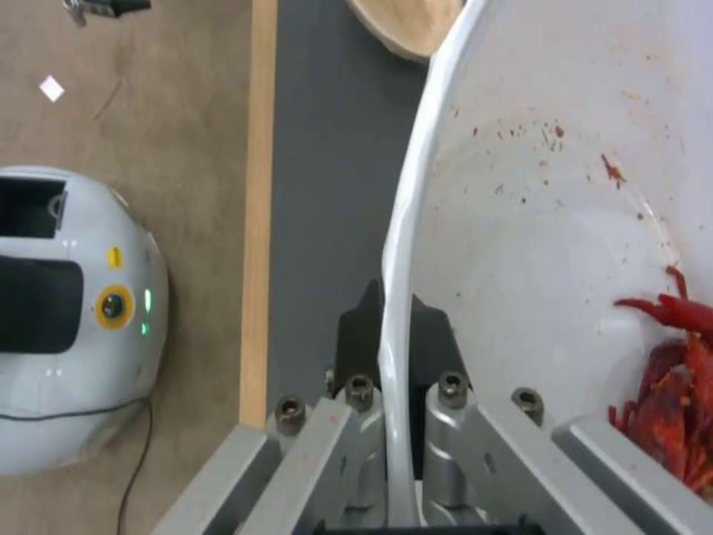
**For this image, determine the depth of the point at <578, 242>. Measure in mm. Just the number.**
188

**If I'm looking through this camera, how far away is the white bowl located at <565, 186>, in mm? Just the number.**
185

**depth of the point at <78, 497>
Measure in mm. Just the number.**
1046

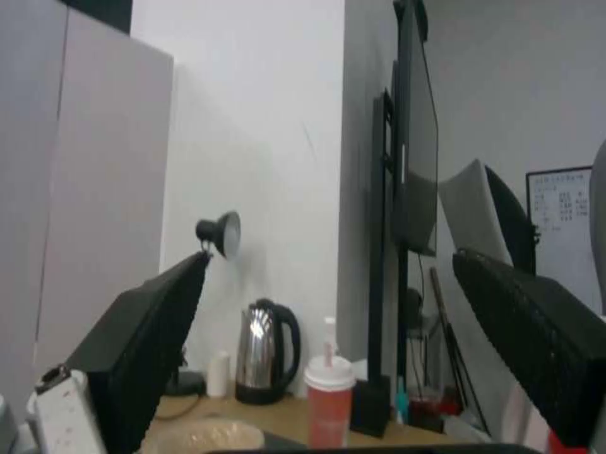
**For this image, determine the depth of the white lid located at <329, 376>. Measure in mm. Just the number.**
500

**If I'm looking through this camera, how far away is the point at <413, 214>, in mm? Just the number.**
996

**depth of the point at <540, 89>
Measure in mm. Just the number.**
2729

